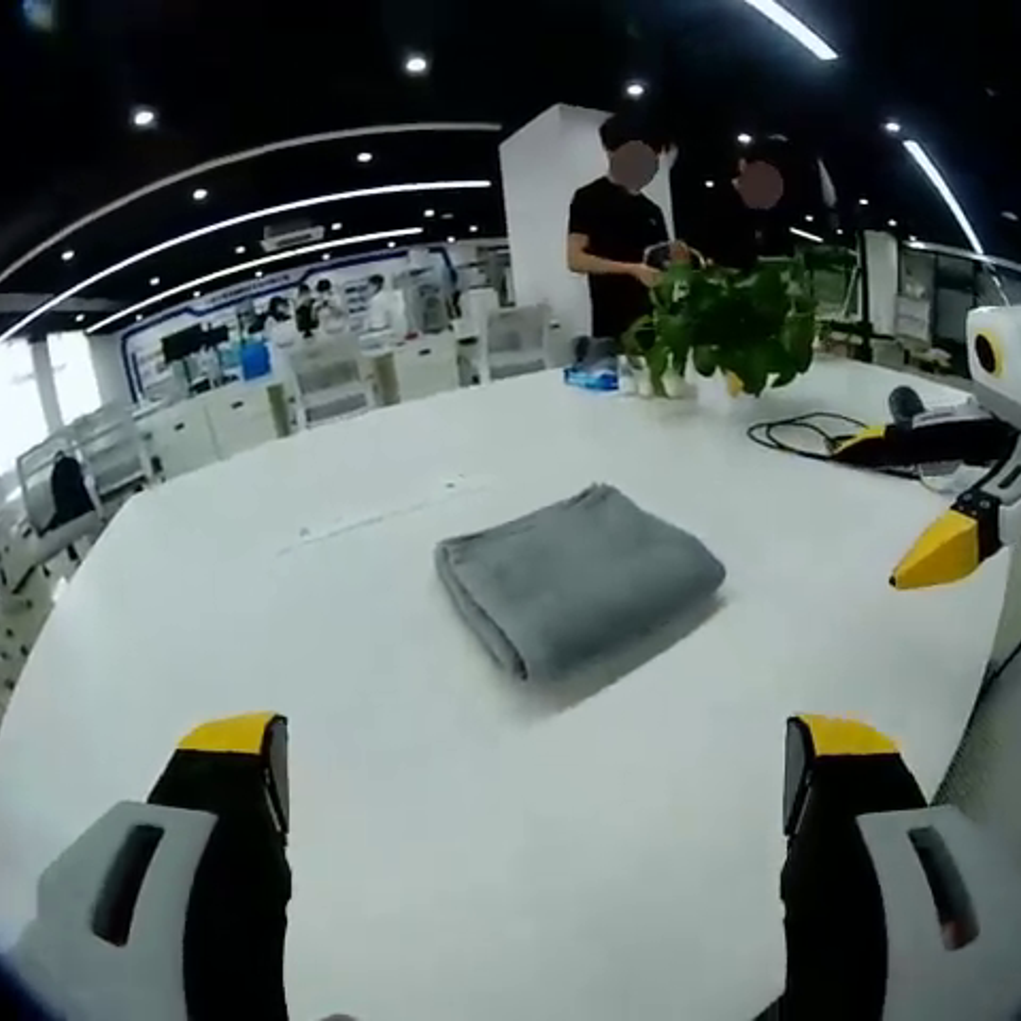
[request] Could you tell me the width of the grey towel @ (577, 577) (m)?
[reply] 0.20 m
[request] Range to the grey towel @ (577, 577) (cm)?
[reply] 33 cm
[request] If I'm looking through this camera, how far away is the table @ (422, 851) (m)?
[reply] 0.18 m
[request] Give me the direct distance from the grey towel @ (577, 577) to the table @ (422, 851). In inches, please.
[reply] 9 in
